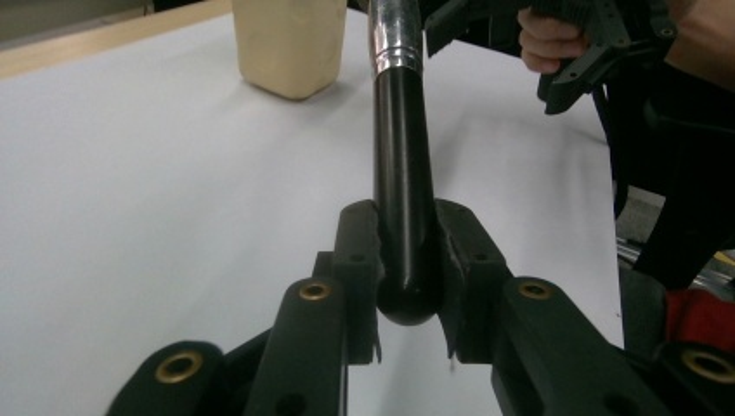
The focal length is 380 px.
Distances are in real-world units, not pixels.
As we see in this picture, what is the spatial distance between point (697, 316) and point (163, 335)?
1.248 ft

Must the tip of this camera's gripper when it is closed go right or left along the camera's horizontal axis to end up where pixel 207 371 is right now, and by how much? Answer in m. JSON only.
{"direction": "left", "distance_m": 0.034}

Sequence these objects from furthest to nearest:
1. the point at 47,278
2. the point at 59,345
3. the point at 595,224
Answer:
the point at 595,224 → the point at 47,278 → the point at 59,345

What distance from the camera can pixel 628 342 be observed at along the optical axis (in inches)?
11.55

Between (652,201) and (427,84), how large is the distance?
5.351ft

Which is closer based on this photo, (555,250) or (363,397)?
(363,397)

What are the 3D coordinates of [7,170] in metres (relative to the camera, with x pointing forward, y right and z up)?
(0.238, -0.229, 0.024)

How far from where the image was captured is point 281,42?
315 mm

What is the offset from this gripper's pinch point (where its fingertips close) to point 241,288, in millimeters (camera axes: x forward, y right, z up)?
(90, -78, -36)

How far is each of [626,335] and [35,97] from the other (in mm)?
508

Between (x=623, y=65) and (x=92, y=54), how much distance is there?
0.44 metres

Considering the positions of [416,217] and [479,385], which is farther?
[479,385]

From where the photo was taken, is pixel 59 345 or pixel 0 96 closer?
pixel 59 345

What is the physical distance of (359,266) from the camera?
0.07m

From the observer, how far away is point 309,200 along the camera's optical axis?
10.32 inches

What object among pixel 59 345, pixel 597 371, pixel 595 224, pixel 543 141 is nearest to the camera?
pixel 597 371

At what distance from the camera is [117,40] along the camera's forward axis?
0.43m

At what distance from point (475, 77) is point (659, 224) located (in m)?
0.30

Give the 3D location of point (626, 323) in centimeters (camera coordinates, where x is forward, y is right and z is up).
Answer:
(30.7, 21.3, -9.4)

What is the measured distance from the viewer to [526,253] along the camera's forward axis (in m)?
0.26

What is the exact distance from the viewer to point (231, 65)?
0.39 metres

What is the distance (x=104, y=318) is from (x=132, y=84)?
0.24 m

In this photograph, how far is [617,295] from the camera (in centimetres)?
24.2

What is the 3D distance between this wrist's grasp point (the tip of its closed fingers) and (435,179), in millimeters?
197

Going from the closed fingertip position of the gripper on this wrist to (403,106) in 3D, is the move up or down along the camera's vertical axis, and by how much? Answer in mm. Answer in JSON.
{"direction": "up", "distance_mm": 35}

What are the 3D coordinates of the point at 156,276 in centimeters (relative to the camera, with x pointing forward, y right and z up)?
(20.1, -11.3, -3.6)

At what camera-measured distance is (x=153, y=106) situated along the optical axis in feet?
1.03
